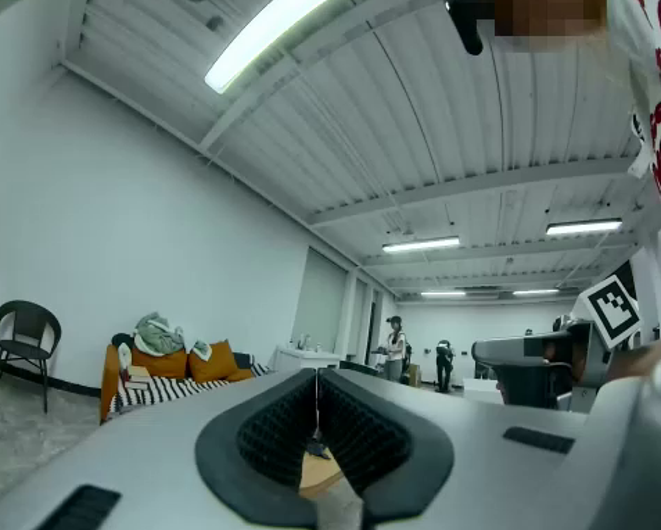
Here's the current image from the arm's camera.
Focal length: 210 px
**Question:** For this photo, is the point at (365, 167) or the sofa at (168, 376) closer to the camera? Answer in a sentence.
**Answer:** Between the point at (365, 167) and the sofa at (168, 376), the one that comes first in depth is the sofa at (168, 376).

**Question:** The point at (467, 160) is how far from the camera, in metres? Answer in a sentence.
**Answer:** In this image, the depth of the point at (467, 160) is roughly 1.938 m.

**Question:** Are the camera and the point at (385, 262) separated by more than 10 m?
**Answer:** No.

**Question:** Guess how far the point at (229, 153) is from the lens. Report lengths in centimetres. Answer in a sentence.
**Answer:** The range from the camera to the point at (229, 153) is 222.3 cm.

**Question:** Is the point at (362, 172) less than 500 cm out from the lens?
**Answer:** Yes.

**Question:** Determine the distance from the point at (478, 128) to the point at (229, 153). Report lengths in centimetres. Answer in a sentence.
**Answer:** Going straight from the point at (478, 128) to the point at (229, 153) covers 270.7 cm.

